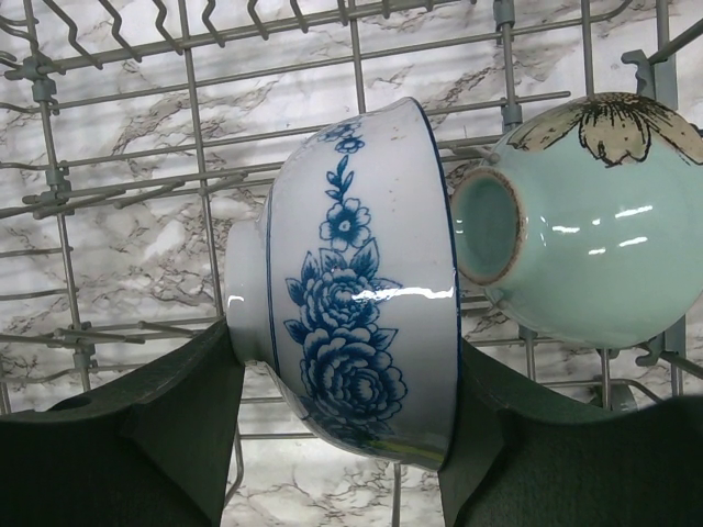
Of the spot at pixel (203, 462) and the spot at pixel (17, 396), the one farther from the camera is the spot at pixel (17, 396).
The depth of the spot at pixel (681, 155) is 15.5 centimetres.
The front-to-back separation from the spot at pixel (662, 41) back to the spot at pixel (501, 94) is 8.6 centimetres.
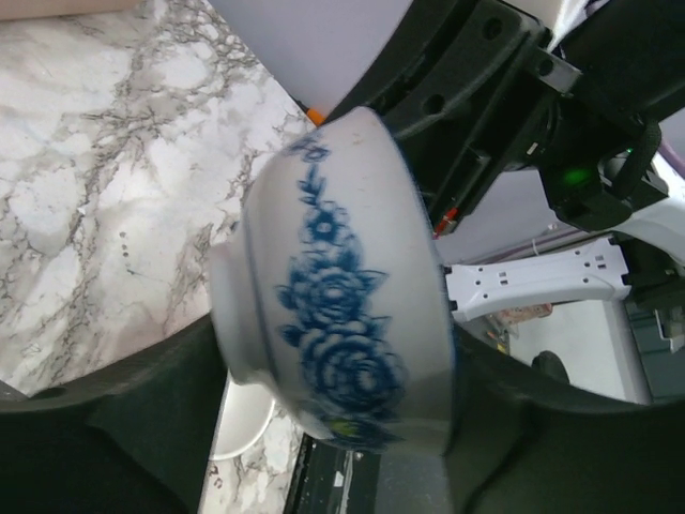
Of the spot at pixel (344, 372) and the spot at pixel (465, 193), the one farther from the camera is the spot at pixel (465, 193).
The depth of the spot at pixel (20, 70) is 35.5 centimetres.
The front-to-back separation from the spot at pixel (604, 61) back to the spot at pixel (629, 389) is 193.8 centimetres.
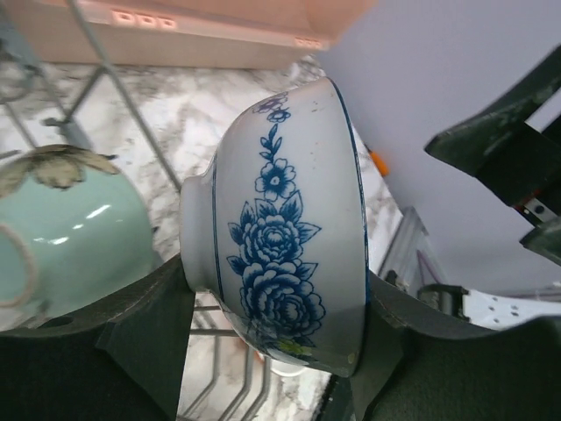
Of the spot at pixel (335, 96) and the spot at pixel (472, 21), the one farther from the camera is the spot at pixel (472, 21).
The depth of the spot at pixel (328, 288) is 9.3 centimetres.
